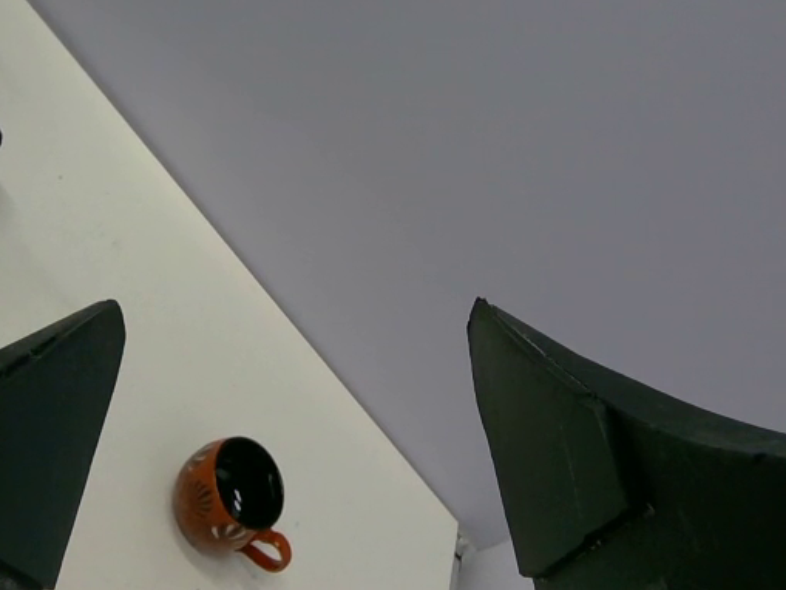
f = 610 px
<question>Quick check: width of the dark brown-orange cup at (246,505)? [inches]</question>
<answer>3.3 inches</answer>
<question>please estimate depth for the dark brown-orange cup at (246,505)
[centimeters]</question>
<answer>49.7 centimeters</answer>
